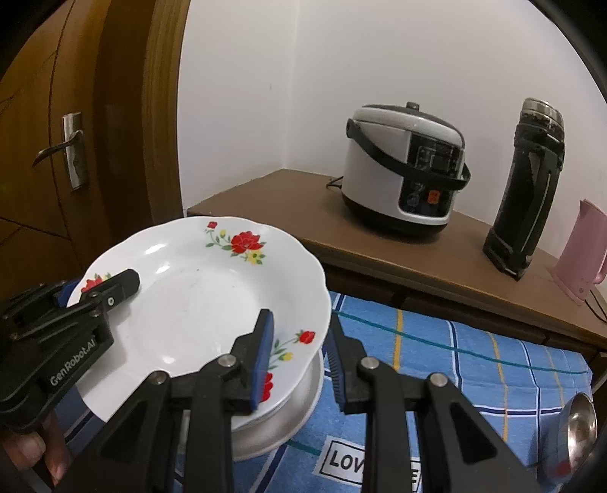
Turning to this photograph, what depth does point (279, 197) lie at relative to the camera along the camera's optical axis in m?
0.451

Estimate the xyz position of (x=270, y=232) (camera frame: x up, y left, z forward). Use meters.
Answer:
(0.021, 0.020, 0.175)

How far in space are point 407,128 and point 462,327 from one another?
27.7 centimetres

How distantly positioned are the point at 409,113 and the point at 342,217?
0.686 ft

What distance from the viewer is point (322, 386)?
0.186 metres

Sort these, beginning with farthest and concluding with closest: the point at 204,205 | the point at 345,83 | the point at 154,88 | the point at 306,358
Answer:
1. the point at 345,83
2. the point at 204,205
3. the point at 154,88
4. the point at 306,358

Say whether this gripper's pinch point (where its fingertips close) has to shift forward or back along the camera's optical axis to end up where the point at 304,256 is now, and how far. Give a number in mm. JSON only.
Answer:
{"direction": "forward", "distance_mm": 22}

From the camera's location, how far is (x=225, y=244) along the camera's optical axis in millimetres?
177

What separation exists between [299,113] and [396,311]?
593 millimetres

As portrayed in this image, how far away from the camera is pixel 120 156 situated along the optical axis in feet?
0.874

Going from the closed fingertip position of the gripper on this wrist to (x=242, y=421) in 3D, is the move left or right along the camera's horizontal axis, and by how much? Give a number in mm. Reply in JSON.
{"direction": "left", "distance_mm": 20}

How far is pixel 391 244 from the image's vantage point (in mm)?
325

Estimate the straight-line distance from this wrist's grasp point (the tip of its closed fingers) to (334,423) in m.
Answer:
0.107

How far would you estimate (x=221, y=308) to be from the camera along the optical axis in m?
0.142

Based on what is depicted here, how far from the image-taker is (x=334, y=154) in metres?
0.611

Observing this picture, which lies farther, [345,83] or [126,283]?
[345,83]

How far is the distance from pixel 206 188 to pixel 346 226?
268mm

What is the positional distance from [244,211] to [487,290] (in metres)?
0.406

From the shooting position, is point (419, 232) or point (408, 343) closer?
point (408, 343)

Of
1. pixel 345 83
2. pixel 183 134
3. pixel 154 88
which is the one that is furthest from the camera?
pixel 345 83

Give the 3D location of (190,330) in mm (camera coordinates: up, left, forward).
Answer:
(-45, 66, 129)

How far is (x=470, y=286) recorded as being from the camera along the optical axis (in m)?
0.253

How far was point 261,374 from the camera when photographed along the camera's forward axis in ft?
0.256

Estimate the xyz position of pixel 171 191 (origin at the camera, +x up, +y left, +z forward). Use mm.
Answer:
(106, 196, 315)

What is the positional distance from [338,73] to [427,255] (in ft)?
1.774

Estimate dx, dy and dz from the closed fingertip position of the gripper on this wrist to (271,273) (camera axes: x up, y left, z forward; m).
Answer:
(0.027, 0.018, 0.026)

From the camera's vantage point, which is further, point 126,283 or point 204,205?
point 204,205
